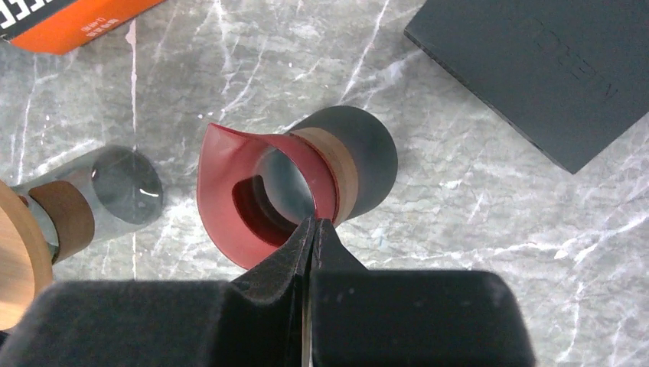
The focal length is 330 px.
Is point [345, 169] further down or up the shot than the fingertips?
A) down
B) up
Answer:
B
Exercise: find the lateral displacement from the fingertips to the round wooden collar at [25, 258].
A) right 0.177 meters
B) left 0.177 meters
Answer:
B
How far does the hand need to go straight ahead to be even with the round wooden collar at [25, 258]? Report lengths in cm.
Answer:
1.0 centimeters
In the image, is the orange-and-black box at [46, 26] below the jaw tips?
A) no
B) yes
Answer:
A
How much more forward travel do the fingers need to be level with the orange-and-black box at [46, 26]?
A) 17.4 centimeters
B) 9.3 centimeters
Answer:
A
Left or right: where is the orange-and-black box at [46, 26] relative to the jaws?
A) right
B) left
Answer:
B
